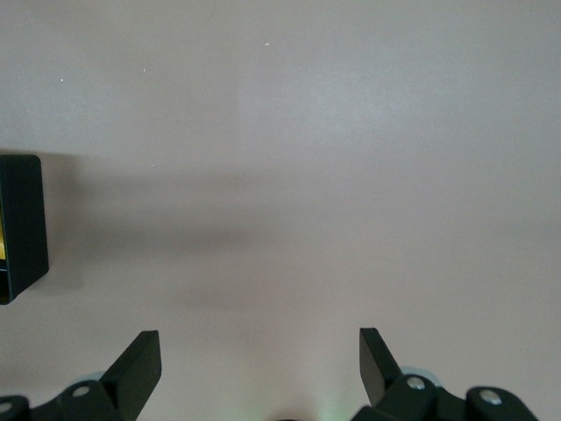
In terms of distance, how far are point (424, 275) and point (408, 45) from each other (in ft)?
1.327

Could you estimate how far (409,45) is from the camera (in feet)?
1.791

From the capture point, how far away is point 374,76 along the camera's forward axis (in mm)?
558

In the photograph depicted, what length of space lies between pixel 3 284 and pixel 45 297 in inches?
4.65

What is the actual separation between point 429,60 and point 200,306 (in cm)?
59.6

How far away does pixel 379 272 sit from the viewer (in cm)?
63.3

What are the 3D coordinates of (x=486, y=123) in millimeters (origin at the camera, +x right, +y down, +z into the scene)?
(345, -150, 570)

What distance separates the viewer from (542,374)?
26.50 inches

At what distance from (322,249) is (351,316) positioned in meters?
0.148

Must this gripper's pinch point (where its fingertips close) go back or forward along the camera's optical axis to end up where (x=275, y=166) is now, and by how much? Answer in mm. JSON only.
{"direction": "forward", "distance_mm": 430}

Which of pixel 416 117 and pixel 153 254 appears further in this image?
pixel 153 254

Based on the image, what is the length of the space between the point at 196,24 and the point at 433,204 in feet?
1.657

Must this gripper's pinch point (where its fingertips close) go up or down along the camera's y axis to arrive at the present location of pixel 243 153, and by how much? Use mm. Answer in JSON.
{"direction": "up", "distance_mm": 160}

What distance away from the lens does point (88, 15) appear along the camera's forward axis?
1.792 ft

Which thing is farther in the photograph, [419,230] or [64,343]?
[64,343]

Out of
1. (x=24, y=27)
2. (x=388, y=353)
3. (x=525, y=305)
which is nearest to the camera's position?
(x=388, y=353)

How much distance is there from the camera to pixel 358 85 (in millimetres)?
561

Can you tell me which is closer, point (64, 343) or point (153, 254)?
point (153, 254)

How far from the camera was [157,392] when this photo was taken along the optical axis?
27.58 inches

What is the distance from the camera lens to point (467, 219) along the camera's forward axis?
1.992 feet

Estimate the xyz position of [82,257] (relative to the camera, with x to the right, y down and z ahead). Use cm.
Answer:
(-37.9, 8.6, 63.9)

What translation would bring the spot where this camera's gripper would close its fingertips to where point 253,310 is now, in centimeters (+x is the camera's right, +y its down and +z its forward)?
(-4.5, 13.0, 49.1)

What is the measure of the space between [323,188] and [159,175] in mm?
290

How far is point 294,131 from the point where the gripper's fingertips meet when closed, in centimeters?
46.1

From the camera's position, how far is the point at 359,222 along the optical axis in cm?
61.3

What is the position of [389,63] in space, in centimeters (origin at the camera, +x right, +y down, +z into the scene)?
(17.5, -24.3, 55.3)

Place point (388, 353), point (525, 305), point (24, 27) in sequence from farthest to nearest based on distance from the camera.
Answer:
point (525, 305) > point (24, 27) > point (388, 353)
